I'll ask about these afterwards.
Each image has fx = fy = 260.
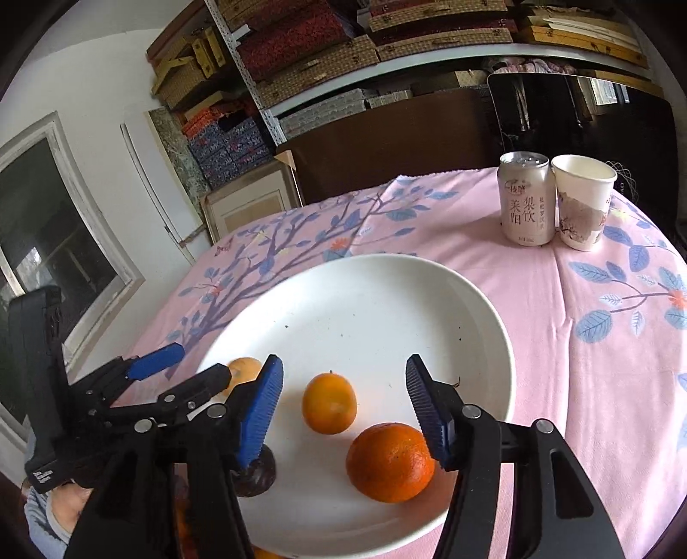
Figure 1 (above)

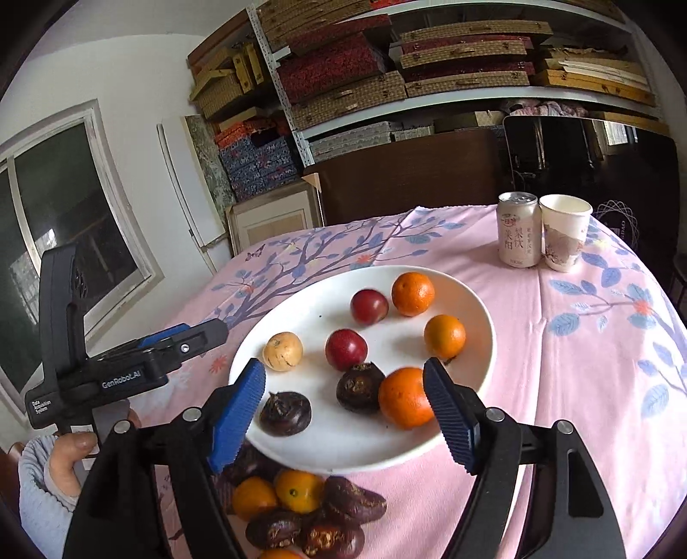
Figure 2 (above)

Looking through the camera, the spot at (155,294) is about 1119 millimeters away.
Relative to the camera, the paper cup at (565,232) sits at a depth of 221 millimeters.
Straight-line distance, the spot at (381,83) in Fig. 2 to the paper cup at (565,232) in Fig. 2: 997 millimeters.
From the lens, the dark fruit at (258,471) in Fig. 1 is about 133 millimeters away.
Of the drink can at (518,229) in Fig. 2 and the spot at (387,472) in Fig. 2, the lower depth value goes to the spot at (387,472) in Fig. 2.
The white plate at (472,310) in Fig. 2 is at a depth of 231 millimeters.
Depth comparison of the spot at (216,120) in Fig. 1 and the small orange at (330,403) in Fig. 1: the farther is the spot at (216,120) in Fig. 1.
